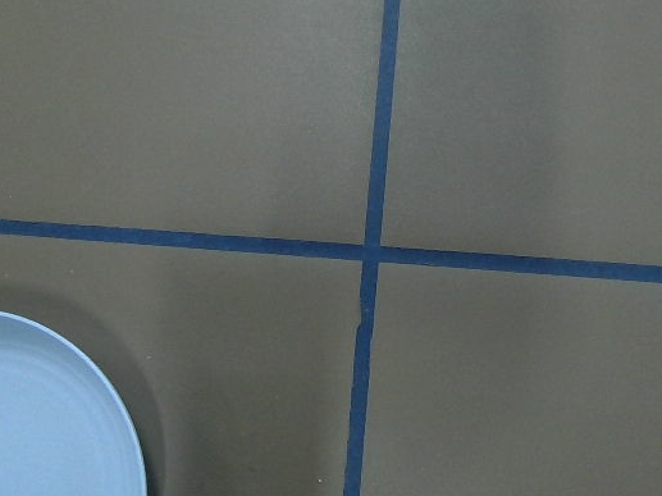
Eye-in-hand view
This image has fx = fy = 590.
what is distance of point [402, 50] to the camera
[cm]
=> 38.8
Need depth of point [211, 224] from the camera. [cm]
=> 38.5
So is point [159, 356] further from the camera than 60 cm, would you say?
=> No.
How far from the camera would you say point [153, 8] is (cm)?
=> 40.3
